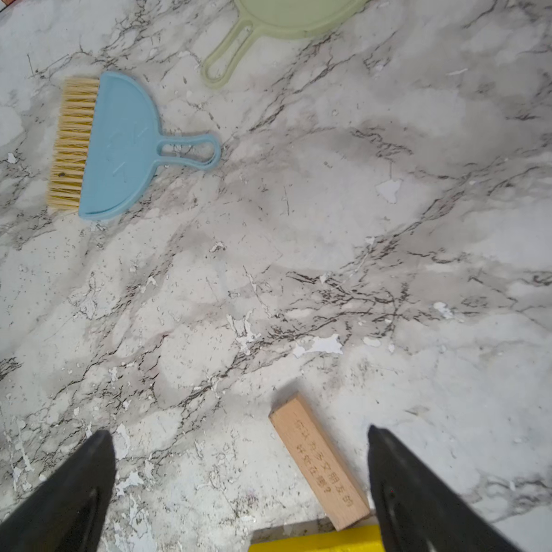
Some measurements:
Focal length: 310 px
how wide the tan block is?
3 centimetres.
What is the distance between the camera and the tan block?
20 centimetres.
